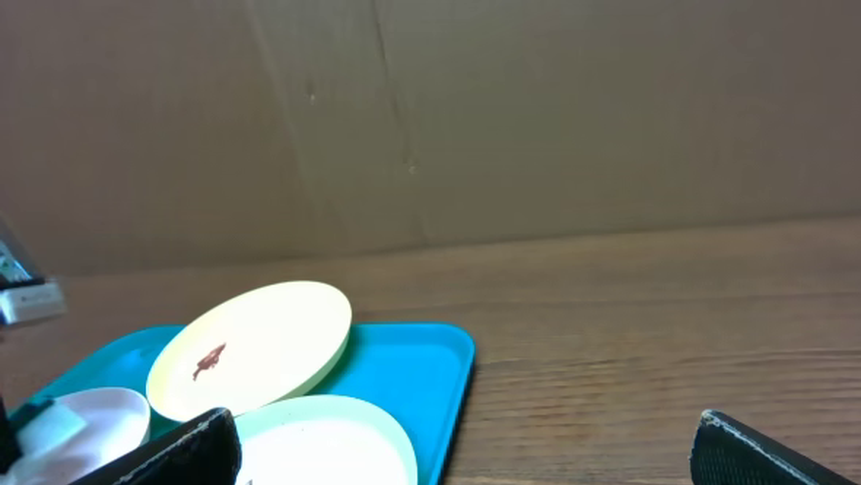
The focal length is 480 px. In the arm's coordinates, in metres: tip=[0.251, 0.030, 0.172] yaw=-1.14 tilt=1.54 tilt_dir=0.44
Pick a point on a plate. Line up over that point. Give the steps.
Plate: at (254, 352)
Going straight down, the gripper lands: below the image
Error right in the image ≈ -0.237 m
Error up in the image ≈ 0.306 m
Image right, in the arm's axes = (cos(yaw), sin(yaw)) = (cos(-1.14), sin(-1.14)) = (0.418, -0.909)
Image up, in the arm's axes = (-sin(yaw), cos(yaw)) = (0.909, 0.418)
Move = error right · image right + error up · image up = -0.237 · (0.418, -0.909) + 0.306 · (0.909, 0.418) = (0.179, 0.343) m
Target = tip + move = (0.251, 0.030) + (0.179, 0.343) = (0.430, 0.373) m
Distance to move = √(0.179² + 0.343²) = 0.387 m
Lined up to begin with (within 0.02 m)? 0.387 ≥ 0.02, so no
